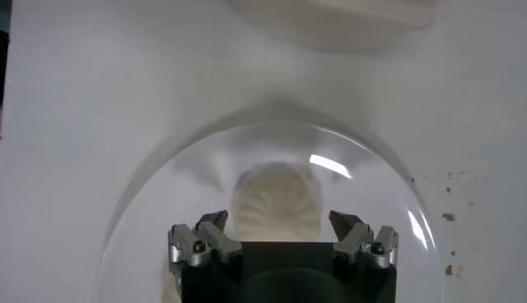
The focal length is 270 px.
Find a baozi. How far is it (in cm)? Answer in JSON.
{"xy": [276, 202], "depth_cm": 25.8}
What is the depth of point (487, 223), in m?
0.298
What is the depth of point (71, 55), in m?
0.255
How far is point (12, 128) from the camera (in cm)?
24.5
